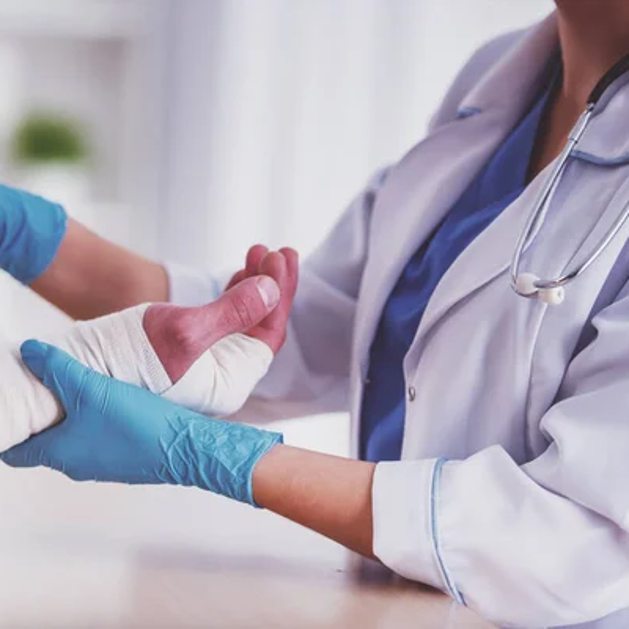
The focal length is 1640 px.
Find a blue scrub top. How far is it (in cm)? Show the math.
Position in the image: (430, 274)
Edges: (360, 453), (555, 63)
Apparent span = sqrt((555 - 360)^2 + (453 - 63)^2) = 436 px
Actual span ≈ 37.2 cm
Distance from the camera = focal length * actual span / apparent span = 1640 * 37.2 / 436 = 139.9 cm
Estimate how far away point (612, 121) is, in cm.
125.5
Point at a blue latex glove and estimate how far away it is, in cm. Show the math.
Position in the image: (134, 433)
Edges: (24, 360), (250, 467)
Apparent span = sqrt((250 - 24)^2 + (467 - 360)^2) = 250 px
Actual span ≈ 18.2 cm
Distance from the camera = focal length * actual span / apparent span = 1640 * 18.2 / 250 = 119.4 cm
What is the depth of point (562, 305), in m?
1.19
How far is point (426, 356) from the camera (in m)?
1.29
